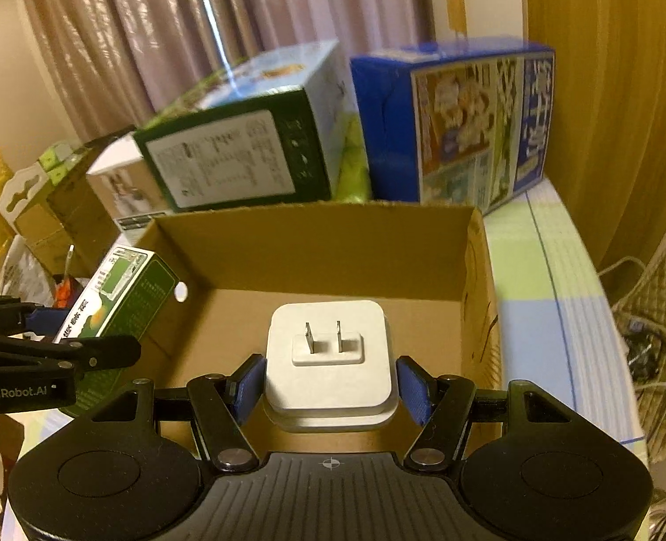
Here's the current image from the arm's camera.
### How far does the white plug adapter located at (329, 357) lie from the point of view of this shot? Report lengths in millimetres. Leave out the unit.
127

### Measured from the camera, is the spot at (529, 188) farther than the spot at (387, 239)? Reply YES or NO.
YES

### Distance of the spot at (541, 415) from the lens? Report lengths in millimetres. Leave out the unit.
70

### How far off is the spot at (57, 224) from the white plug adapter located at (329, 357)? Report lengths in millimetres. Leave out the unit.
1205

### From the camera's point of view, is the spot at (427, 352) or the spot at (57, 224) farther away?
spot at (57, 224)

